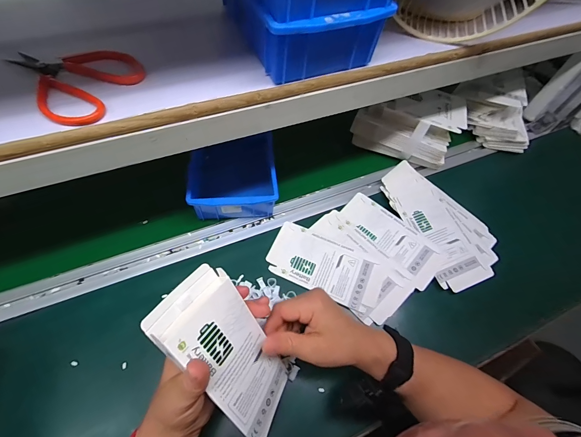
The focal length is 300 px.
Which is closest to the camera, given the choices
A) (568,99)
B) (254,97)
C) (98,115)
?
(98,115)

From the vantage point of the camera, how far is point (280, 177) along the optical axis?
0.689 metres

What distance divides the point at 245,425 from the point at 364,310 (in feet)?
0.730

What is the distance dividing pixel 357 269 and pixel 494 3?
0.380 metres

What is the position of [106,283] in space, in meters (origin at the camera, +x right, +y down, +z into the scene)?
(-0.257, 0.090, 0.417)

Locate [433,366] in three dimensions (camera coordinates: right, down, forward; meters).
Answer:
(0.158, 0.165, 0.332)

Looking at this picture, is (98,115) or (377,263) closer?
(98,115)

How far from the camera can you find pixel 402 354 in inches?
12.83

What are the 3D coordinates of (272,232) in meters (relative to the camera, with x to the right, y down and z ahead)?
(-0.029, 0.023, 0.477)

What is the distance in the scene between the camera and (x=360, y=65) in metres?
0.337

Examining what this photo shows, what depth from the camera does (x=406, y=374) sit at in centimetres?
31.9

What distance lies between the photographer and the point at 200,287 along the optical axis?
27.2 cm

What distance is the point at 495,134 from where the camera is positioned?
596mm

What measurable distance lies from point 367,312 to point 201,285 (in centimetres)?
25.3

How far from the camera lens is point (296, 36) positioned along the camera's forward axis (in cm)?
27.4

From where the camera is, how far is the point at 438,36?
15.03 inches

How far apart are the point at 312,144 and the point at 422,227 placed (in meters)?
0.281

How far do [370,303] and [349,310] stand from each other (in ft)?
0.104

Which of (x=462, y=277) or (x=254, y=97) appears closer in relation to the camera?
(x=254, y=97)

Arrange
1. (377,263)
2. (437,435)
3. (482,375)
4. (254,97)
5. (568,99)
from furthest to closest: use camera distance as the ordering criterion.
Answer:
(568,99) → (377,263) → (482,375) → (254,97) → (437,435)

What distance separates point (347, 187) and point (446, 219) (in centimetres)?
17.3

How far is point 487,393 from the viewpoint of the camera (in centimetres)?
33.1

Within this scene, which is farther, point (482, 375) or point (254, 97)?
point (482, 375)
